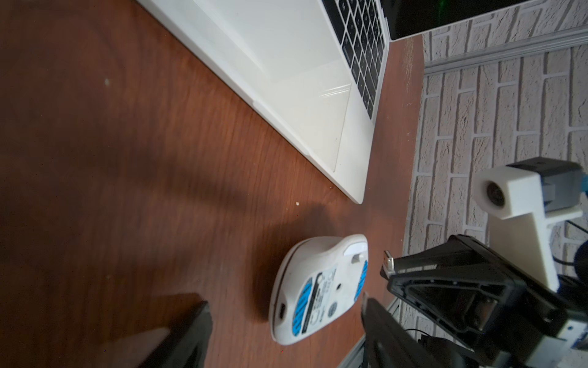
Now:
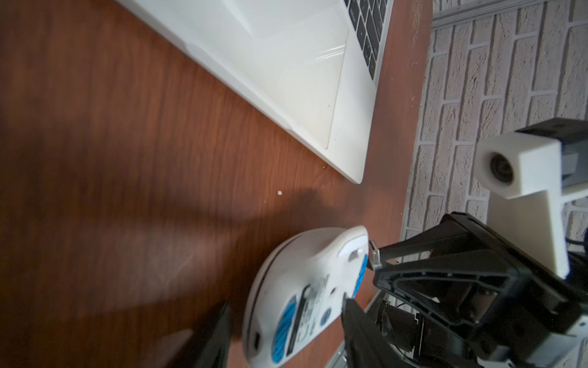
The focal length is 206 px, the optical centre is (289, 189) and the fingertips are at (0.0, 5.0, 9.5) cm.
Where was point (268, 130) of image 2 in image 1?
[292, 156]
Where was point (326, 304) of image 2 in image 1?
[333, 297]
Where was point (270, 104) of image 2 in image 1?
[295, 136]
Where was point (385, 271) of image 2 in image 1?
[398, 277]
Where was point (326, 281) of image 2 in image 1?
[334, 274]
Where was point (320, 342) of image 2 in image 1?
[327, 335]
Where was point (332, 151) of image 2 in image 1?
[338, 174]
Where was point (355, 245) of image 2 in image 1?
[356, 249]
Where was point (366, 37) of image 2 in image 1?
[365, 87]
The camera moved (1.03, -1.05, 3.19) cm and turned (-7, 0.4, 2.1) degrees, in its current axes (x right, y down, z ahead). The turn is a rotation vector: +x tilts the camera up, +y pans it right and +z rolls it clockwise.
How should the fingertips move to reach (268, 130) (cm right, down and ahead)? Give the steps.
In image 1: (292, 156)
Lens distortion: small
With the camera's turn undone = (292, 156) rotated by (7, -0.4, -2.1) degrees = (289, 129)
Disparity in x = 289 - 268 = 21 px
Pixels from centre = 289 - 289 = 0 px
Depth = (focal length × move right - pixels from centre × move ahead) / disparity = (206 × 1.03 - 0 × 3.19) / 21 = (212.18 - 0) / 21 = 212.18 / 21 = 10.1 cm
Right of the camera ≈ -1.0 cm
Down from the camera ≈ -2.7 cm
Offset = (right, down, depth) - fingertips = (-1.0, -2.7, 10.1) - (0.0, 5.0, 9.5) = (-1.0, -7.7, 0.6) cm
Between the fingers? no
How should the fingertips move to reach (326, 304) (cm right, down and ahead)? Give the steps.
In image 1: (333, 297)
Lens distortion: small
With the camera's turn undone = (333, 297) rotated by (7, -0.4, -2.1) degrees = (332, 265)
Disparity in y = 265 - 304 = -39 px
Pixels from centre = 265 - 189 = 76 px
Depth = (focal length × move down - pixels from centre × move ahead) / disparity = (206 × (-1.05) - 76 × 3.19) / (-39) = (-216.3 - 242.44) / (-39) = -458.74 / (-39) = 11.8 cm
Right of the camera ≈ 2.1 cm
Down from the camera ≈ 6.2 cm
Offset = (right, down, depth) - fingertips = (2.1, 6.2, 11.8) - (0.0, 5.0, 9.5) = (2.1, 1.2, 2.3) cm
Between the fingers? no
